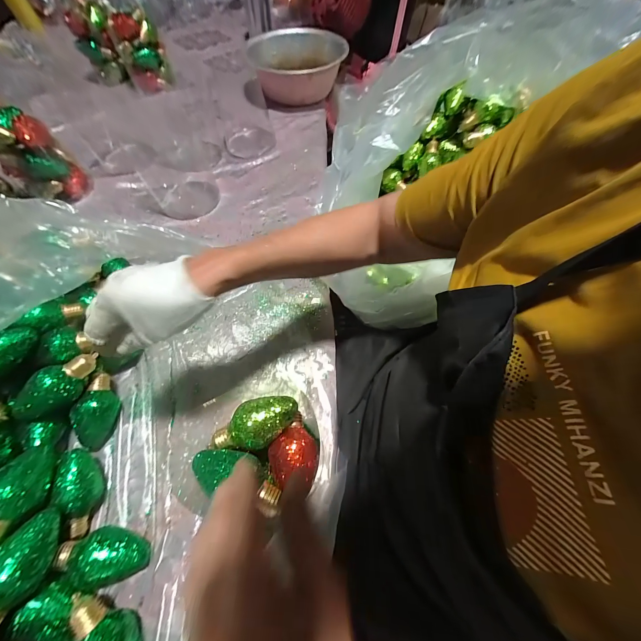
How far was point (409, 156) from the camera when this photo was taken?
60.9 centimetres

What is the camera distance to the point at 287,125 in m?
0.743

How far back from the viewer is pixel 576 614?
0.121 metres

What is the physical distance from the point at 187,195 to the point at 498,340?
677 millimetres

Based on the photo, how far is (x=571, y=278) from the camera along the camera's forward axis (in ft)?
0.507

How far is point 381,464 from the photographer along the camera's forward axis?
291mm

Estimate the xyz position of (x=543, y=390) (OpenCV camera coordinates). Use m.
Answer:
(0.127, 0.039, 0.156)

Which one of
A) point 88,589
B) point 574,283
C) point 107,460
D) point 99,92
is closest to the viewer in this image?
point 574,283

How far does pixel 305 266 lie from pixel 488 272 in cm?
17.3

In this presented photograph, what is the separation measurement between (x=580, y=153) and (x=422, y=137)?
541mm

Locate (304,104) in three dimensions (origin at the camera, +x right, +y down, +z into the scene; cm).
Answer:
(-4.6, -62.7, 79.9)

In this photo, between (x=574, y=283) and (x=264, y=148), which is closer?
(x=574, y=283)

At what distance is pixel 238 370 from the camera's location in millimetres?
430

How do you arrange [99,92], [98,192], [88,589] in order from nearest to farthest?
[88,589] → [98,192] → [99,92]

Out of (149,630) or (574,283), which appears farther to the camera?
(149,630)

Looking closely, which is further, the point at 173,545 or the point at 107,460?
the point at 107,460

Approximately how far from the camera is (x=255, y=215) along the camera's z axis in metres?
0.586

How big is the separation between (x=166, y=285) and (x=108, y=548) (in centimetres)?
29.4

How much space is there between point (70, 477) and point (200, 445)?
0.137 meters

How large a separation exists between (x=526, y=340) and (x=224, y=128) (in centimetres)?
86.3

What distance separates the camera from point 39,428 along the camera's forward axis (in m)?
0.349

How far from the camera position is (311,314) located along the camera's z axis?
0.468m

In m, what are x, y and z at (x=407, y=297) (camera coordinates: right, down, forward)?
(0.119, -0.031, 0.379)
